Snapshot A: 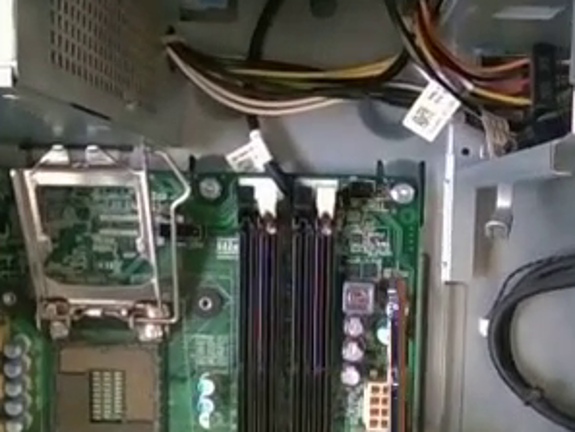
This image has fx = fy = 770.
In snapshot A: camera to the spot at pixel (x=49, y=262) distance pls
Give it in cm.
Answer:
29.4 centimetres.
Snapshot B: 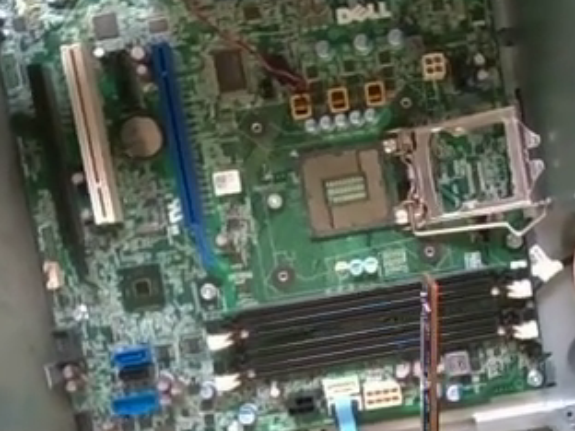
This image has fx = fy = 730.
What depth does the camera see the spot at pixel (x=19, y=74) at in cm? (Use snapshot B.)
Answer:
38.2 centimetres.
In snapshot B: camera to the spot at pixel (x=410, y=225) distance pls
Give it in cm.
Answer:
36.0 centimetres.
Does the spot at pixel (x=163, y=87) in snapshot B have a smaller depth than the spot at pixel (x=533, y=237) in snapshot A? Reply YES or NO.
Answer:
NO.
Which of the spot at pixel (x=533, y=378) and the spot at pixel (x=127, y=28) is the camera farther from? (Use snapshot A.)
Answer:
The spot at pixel (x=533, y=378).
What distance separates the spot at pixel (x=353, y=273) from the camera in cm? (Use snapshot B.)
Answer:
36.4 centimetres.
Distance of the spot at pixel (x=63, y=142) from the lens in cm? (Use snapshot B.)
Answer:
37.5 centimetres.
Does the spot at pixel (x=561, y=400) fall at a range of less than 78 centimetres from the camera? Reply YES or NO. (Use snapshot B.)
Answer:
YES.
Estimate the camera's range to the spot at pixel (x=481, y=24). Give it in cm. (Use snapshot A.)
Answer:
24.0 centimetres.
